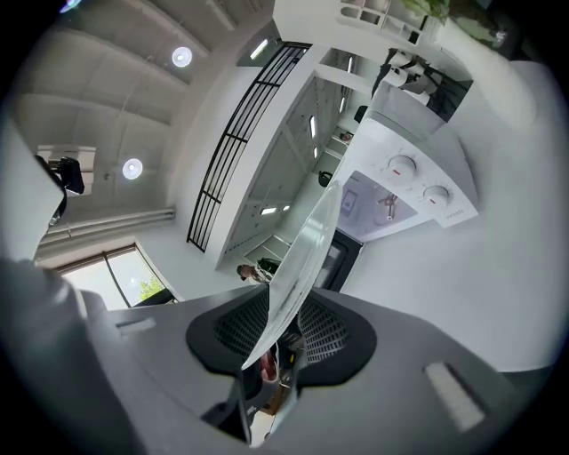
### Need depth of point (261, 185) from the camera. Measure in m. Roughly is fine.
3.4

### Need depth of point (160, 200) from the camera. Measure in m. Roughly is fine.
3.5

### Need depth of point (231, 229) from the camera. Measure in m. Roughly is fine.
3.1

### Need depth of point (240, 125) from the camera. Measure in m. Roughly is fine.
2.6

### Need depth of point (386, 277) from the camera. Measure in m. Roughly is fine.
0.3

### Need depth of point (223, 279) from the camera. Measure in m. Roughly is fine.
3.2

